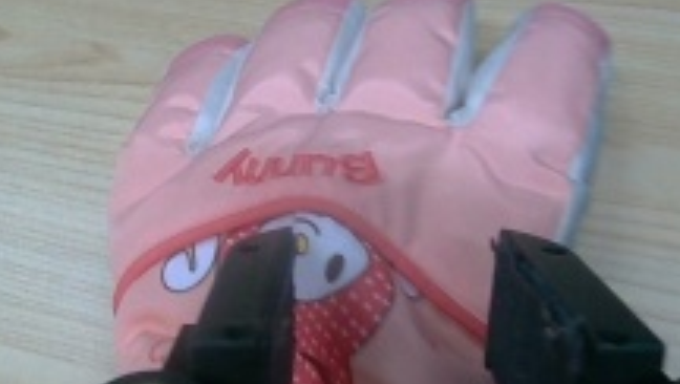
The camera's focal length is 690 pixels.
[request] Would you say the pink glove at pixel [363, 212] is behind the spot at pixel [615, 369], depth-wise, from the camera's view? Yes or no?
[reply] Yes
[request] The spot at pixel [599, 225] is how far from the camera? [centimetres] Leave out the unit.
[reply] 17.3
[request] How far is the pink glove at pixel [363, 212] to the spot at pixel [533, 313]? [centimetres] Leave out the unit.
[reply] 4.5
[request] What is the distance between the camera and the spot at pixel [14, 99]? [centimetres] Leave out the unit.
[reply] 20.0
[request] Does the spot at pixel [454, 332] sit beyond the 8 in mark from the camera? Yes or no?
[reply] No
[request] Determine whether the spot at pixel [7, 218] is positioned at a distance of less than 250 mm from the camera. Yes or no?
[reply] Yes
